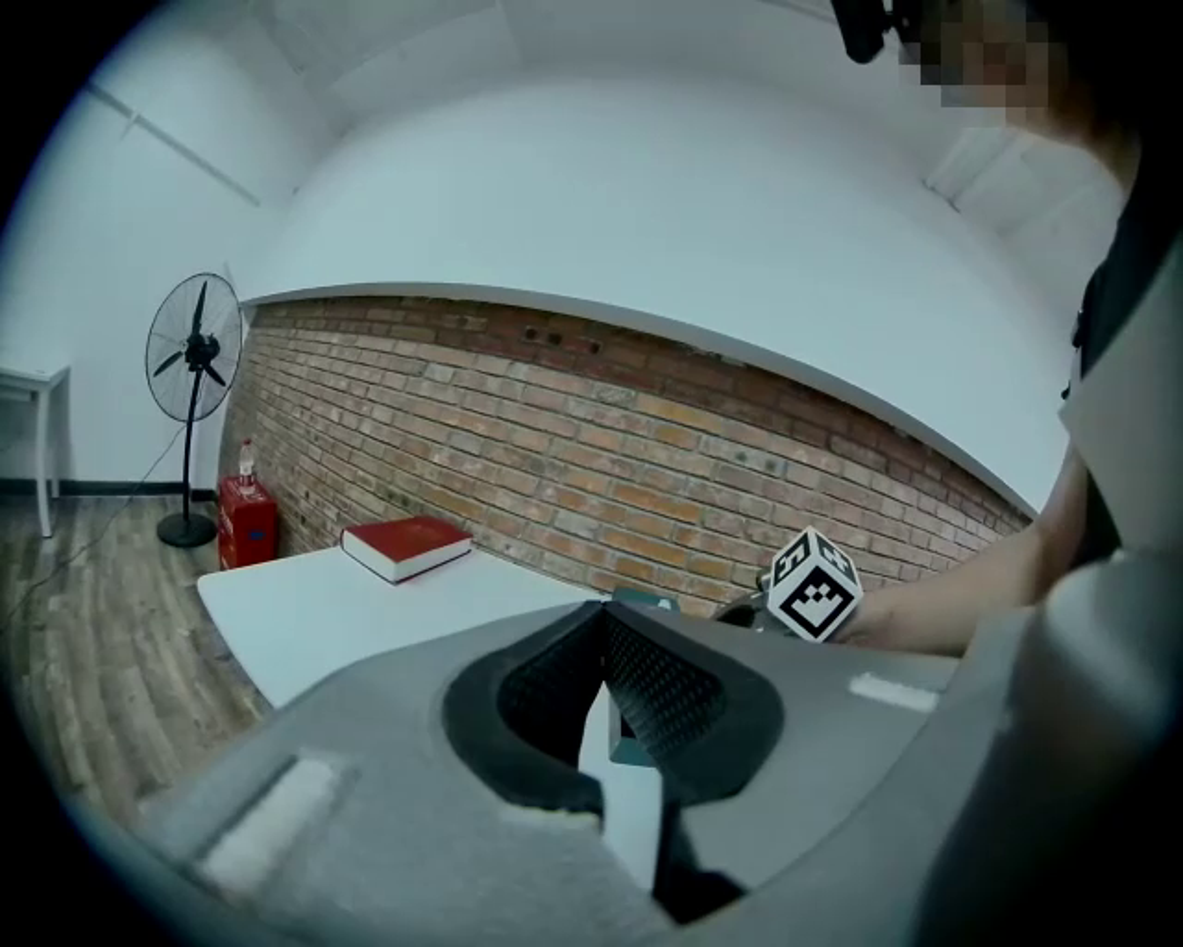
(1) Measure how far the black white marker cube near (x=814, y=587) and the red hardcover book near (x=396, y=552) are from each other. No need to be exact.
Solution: 634 mm
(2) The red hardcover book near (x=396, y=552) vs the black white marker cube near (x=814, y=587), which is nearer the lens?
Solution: the black white marker cube
